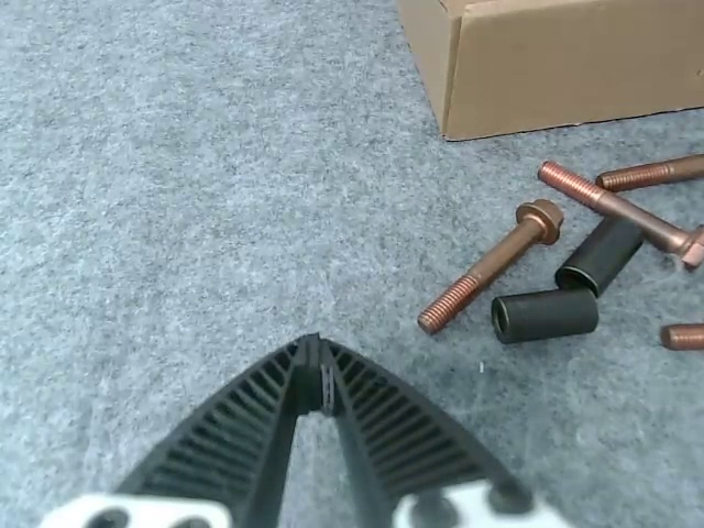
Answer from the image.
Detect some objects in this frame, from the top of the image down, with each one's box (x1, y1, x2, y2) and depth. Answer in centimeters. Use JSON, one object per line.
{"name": "cardboard box", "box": [397, 0, 704, 140], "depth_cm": 20.9}
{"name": "copper bolt", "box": [596, 155, 704, 193], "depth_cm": 21.8}
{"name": "copper bolt", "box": [538, 162, 704, 270], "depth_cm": 19.8}
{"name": "copper bolt", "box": [418, 199, 563, 334], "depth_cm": 20.2}
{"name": "black cylinder", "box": [554, 217, 644, 297], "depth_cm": 18.9}
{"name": "black cylinder", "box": [492, 288, 598, 344], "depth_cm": 17.9}
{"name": "copper bolt", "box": [660, 323, 704, 351], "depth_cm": 18.1}

